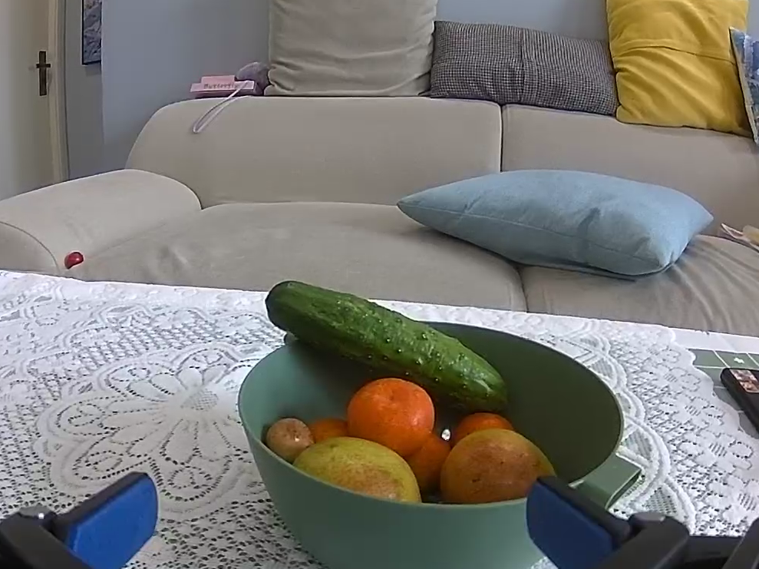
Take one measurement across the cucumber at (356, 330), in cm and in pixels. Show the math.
Real size ≈ 15.9 cm
Opposite edges: (268, 294), (507, 394)
Size in pixels = √((507 - 268)² + (394 - 294)²) = 259 px
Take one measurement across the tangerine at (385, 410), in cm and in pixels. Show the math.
Real size ≈ 4.8 cm
Opposite edges: (351, 396), (433, 431)
Size in pixels = √((433 - 351)² + (431 - 396)²) = 89 px
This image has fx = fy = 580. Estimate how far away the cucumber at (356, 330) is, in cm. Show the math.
Depth = focal length · real size / size in pixels = 580 · 15.9 / 259 = 35.6 cm
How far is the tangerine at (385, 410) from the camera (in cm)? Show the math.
Depth = focal length · real size / size in pixels = 580 · 4.8 / 89 = 31.3 cm
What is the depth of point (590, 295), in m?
0.724
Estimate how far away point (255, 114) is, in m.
1.400
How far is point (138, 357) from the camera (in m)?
0.521
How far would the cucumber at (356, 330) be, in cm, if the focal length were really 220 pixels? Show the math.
Depth = focal length · real size / size in pixels = 220 · 15.9 / 259 = 13.5 cm
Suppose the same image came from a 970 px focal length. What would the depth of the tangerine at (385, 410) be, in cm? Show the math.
Depth = focal length · real size / size in pixels = 970 · 4.8 / 89 = 52.3 cm
